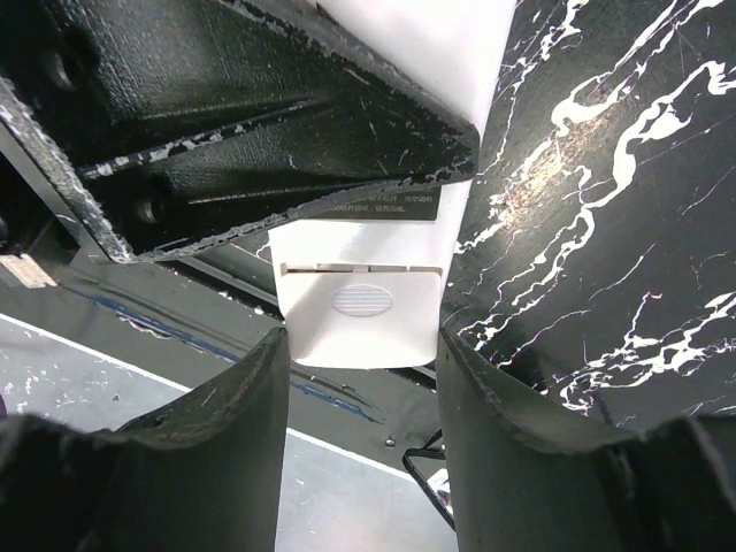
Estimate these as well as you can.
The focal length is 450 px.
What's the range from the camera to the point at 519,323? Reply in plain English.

The point at 519,323 has a depth from the camera of 32.4 cm.

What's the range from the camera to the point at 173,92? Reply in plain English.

The point at 173,92 has a depth from the camera of 8.5 cm.

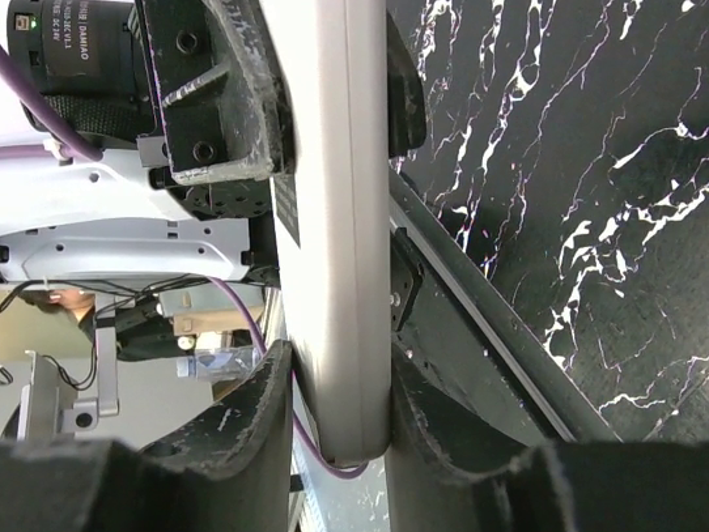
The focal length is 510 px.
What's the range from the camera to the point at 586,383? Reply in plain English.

The point at 586,383 has a depth from the camera of 29.8 cm.

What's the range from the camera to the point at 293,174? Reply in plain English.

The point at 293,174 has a depth from the camera of 9.4 cm.

